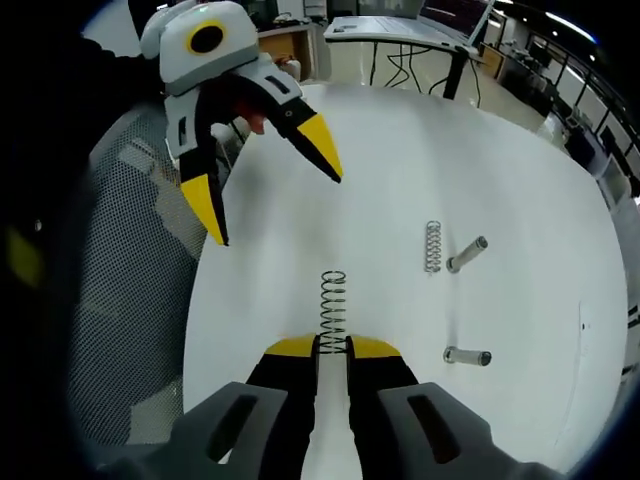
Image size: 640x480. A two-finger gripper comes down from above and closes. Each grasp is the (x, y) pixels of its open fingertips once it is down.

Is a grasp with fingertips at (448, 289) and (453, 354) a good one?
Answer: No

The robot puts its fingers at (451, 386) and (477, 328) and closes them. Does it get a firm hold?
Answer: Yes

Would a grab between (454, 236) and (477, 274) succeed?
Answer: Yes

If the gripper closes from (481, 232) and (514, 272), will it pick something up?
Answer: No

